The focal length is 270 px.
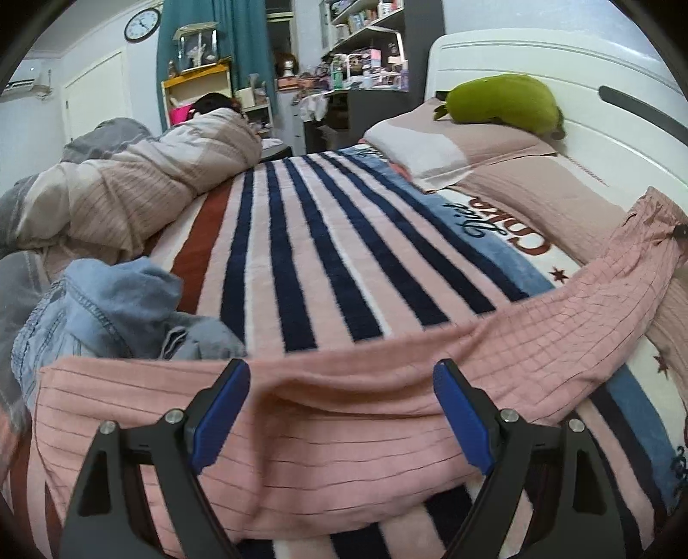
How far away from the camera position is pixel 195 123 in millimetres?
590

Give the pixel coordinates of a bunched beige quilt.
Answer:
[129,184]

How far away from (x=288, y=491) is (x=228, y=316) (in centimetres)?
21.1

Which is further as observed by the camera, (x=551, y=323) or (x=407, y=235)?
(x=407, y=235)

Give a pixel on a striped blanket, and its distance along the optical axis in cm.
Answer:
(301, 266), 35.8 cm

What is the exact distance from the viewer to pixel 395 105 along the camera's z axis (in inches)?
40.74

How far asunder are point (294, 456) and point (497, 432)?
0.13 meters

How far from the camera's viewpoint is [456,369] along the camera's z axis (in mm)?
101

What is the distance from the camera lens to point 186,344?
0.632 feet

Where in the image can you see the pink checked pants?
(344, 429)

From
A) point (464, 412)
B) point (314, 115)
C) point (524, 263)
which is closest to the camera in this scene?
point (464, 412)

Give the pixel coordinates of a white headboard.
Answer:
(537,64)

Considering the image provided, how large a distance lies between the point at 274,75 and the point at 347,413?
9.163ft

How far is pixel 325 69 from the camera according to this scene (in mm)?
1835

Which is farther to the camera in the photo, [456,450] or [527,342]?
[527,342]

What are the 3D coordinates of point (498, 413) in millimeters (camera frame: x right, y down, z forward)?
(52, 41, 69)

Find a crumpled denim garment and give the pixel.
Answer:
(103, 309)

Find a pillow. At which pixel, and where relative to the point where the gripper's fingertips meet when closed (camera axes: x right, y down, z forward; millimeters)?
(451, 141), offset (280, -411, 423)

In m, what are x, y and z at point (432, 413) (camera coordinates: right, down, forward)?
(0.065, 0.089, 0.167)

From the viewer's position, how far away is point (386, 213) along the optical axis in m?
0.47

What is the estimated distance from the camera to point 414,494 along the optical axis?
0.13 m

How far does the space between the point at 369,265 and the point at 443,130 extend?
0.57 metres

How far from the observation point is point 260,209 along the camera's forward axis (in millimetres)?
545
